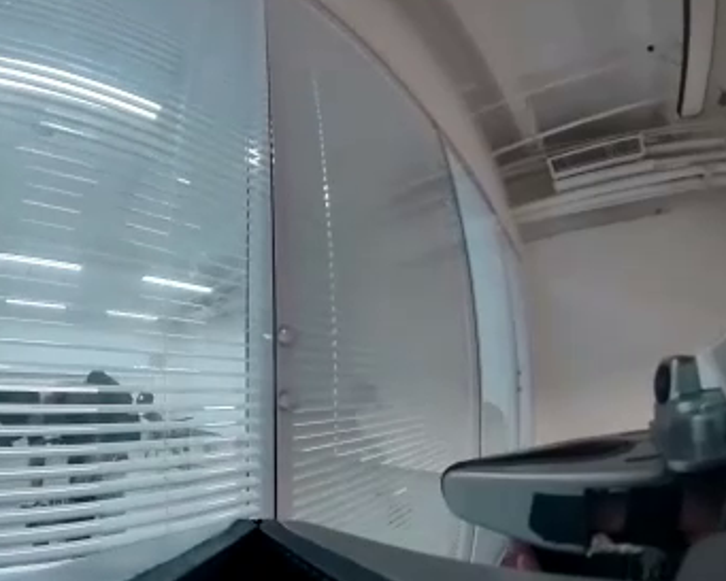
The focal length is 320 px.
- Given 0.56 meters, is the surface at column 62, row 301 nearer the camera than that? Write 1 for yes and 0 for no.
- 1
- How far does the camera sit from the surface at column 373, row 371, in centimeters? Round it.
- 65 centimeters
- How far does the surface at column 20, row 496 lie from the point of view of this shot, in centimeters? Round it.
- 13 centimeters
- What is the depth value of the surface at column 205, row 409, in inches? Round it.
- 13 inches
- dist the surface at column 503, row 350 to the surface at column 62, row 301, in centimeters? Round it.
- 190 centimeters
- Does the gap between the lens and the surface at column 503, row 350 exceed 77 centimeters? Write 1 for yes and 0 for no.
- 1
